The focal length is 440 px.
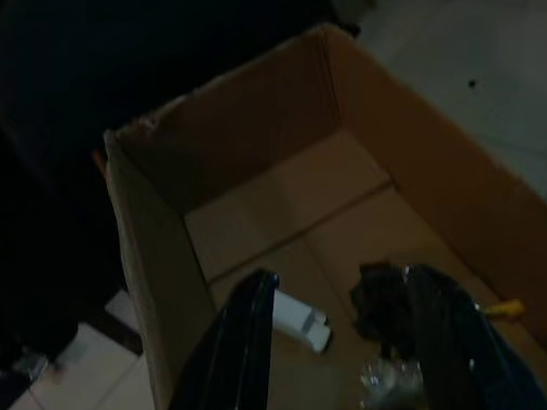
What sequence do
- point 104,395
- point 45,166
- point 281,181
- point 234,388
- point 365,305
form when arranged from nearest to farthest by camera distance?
1. point 234,388
2. point 365,305
3. point 45,166
4. point 281,181
5. point 104,395

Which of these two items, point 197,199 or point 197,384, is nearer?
point 197,384

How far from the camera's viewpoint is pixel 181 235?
1.936ft

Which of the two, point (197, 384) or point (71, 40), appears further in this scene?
point (71, 40)

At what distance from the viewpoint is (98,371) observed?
1.020 metres

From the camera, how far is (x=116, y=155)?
1.696 feet

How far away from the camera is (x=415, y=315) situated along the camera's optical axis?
10.4 cm

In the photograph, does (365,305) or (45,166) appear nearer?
(365,305)

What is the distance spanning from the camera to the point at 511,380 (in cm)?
6.8

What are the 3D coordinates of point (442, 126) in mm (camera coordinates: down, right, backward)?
(-72, 155, -399)

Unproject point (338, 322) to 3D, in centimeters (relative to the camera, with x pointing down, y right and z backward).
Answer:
(13.1, 7.3, -48.6)

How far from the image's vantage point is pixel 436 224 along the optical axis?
50.6 cm

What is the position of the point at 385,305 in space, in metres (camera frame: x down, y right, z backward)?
(0.098, 0.110, -0.428)

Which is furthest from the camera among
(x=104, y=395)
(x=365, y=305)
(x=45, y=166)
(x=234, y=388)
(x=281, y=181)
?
(x=104, y=395)

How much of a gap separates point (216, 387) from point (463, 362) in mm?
41

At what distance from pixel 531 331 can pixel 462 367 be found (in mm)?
411

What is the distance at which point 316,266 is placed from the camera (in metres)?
0.537

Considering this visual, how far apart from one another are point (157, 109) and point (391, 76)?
0.906 ft

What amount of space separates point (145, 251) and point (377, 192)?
0.304 m

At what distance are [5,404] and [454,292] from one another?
1234 millimetres

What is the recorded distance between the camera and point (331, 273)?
526 millimetres

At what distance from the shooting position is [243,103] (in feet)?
1.873

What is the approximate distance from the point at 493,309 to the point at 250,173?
36.5 centimetres
